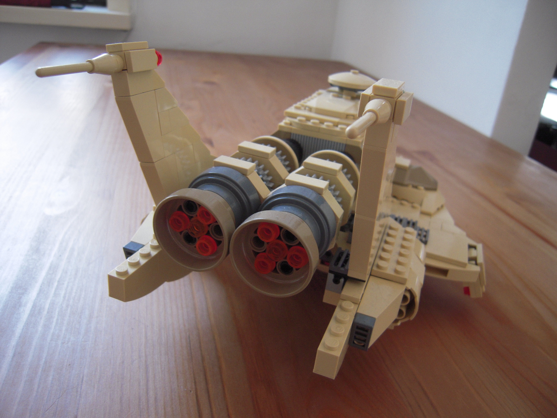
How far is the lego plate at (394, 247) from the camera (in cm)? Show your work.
Edges: (412, 228), (394, 281)
True size ≈ 2.7 cm
Apparent size = sqrt((412 - 394)^2 + (281 - 228)^2) = 56 px
Focal length ≈ 450 px
Depth = focal length * true size / apparent size = 450 * 2.7 / 56 = 21.7 cm
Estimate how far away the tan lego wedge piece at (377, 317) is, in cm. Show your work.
Edges: (389, 280), (363, 349)
True size ≈ 3.1 cm
Apparent size = sqrt((389 - 363)^2 + (349 - 280)^2) = 74 px
Depth = focal length * true size / apparent size = 450 * 3.1 / 74 = 18.9 cm
